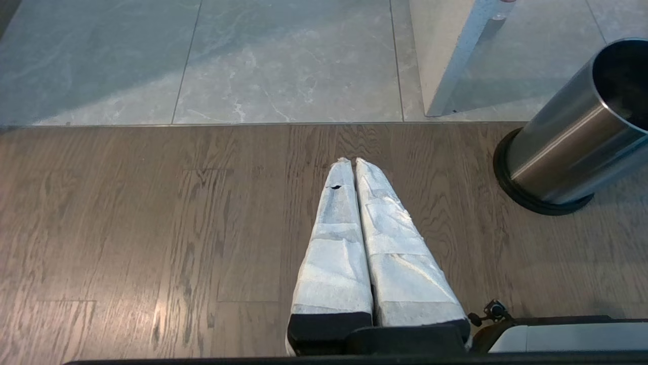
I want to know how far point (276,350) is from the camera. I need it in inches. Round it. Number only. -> 25
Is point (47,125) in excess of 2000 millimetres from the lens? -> No.
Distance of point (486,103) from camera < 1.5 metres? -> Yes.
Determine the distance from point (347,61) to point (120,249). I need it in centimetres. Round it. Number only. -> 75
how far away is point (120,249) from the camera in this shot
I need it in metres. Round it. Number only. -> 0.74
